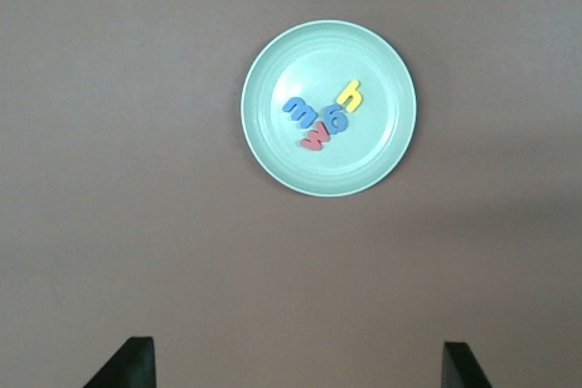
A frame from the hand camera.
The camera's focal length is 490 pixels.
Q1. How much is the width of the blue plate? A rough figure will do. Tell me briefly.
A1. Close to 20 cm.

